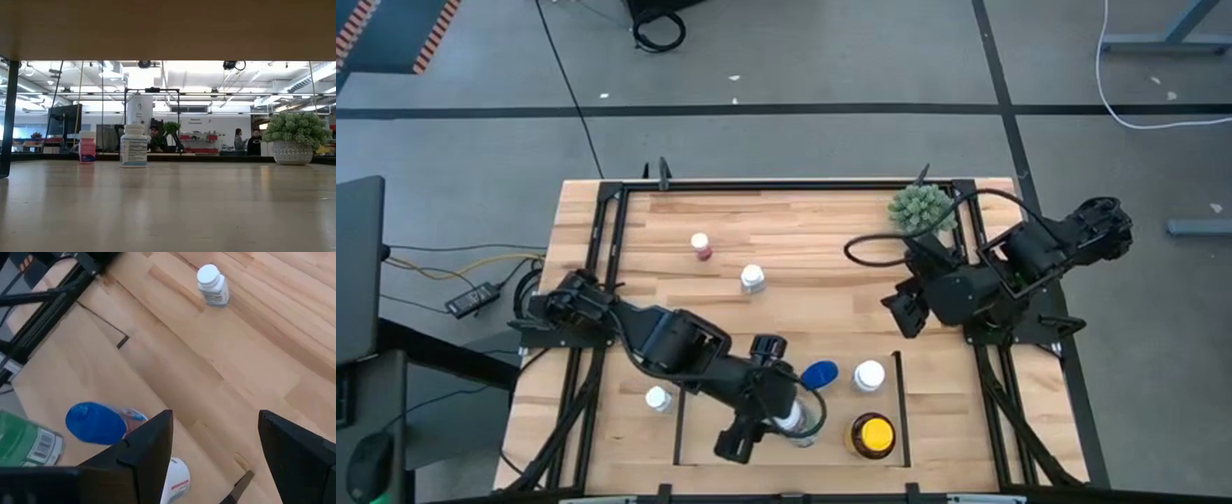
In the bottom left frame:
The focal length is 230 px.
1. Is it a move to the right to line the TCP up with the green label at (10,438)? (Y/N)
N
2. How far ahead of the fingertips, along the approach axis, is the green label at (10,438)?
96 millimetres
